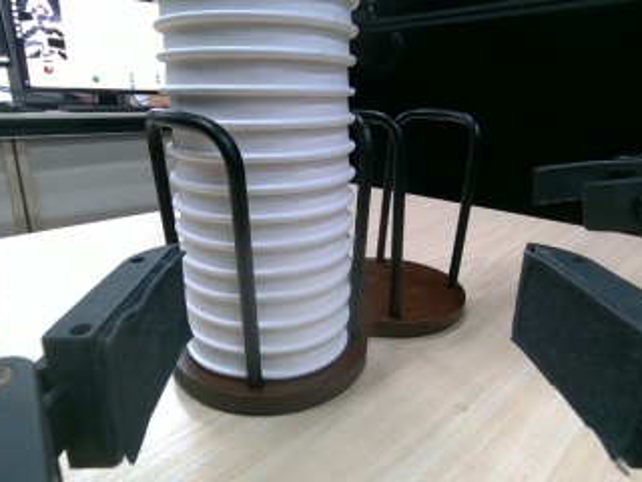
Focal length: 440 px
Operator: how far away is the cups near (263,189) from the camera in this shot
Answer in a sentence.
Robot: The distance between the lens and the cups near (263,189) is 17.2 cm.
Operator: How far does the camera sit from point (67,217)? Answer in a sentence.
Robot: From where the picture was taken, point (67,217) is about 139.7 cm away.
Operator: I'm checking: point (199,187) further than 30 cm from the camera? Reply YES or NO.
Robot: NO.
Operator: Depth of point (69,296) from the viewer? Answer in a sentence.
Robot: As far as I can tell, point (69,296) is 30.6 cm from the camera.
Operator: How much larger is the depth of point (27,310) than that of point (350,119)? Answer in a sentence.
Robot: Seen from the camera, point (27,310) lies further off than point (350,119) by about 9.2 cm.
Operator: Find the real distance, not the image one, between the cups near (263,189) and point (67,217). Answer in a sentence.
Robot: The cups near (263,189) and point (67,217) are 147.0 cm apart.
